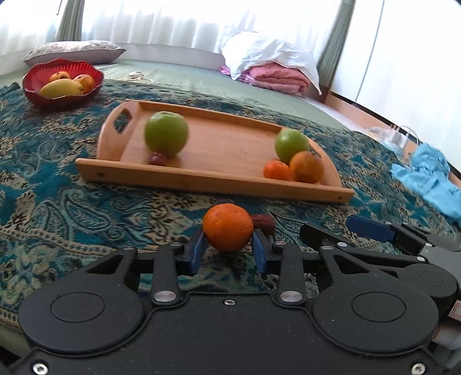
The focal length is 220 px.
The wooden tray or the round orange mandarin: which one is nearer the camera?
The round orange mandarin.

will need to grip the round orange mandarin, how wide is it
3.5cm.

